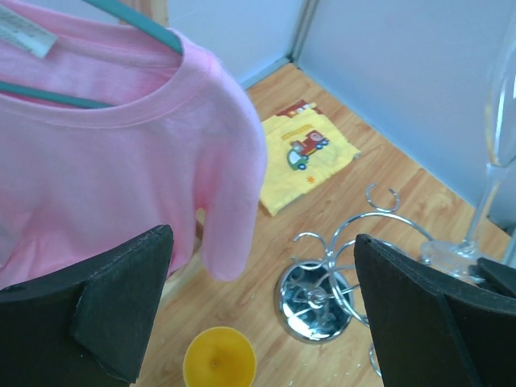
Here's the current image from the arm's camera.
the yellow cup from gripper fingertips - 14.3 inches.
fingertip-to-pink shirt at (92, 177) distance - 8.7 inches.
